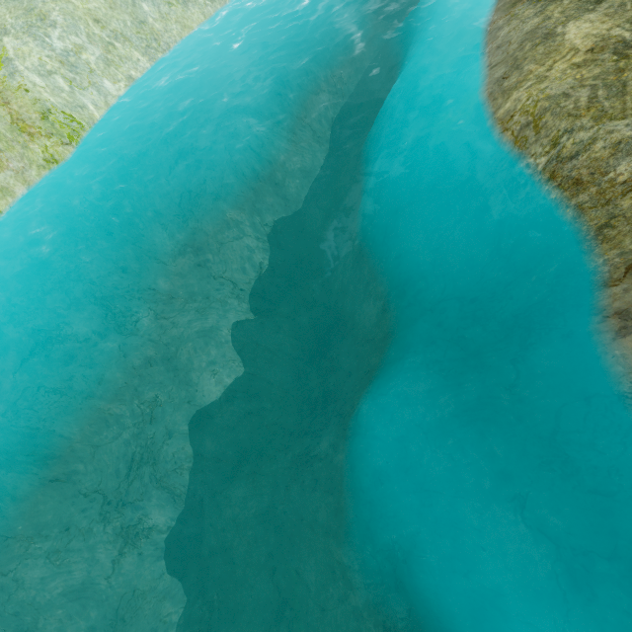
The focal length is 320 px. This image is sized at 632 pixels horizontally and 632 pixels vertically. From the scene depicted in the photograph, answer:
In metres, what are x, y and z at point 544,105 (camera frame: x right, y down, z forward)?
(5.38, -4.96, 7.44)

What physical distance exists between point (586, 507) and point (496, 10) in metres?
14.5

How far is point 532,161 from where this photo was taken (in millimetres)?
7613

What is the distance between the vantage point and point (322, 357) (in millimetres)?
17156

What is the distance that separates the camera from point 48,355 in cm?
1293

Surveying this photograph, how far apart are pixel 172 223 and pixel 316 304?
852 cm

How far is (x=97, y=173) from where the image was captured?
50.0 feet

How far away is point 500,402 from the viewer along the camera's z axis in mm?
6895

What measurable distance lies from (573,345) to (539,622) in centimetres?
465

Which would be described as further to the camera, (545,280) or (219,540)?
(219,540)

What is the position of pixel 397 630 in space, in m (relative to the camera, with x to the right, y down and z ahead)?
(2.04, 7.88, 7.92)

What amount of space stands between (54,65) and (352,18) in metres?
17.4

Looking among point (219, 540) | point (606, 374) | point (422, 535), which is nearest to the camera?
point (606, 374)

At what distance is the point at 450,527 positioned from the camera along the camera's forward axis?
6.44 meters

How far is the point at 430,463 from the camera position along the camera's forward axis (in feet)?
23.4

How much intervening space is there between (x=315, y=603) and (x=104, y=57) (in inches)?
982

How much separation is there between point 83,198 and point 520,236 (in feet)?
58.6

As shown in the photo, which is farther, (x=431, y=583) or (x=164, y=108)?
(x=164, y=108)

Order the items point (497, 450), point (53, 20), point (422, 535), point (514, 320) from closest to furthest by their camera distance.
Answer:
point (497, 450)
point (422, 535)
point (514, 320)
point (53, 20)

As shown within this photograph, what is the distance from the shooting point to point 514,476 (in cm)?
612

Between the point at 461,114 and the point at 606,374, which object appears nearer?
the point at 606,374

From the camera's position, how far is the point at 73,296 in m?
13.7

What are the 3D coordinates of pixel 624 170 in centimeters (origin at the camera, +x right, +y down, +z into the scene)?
(605, -285, 619)
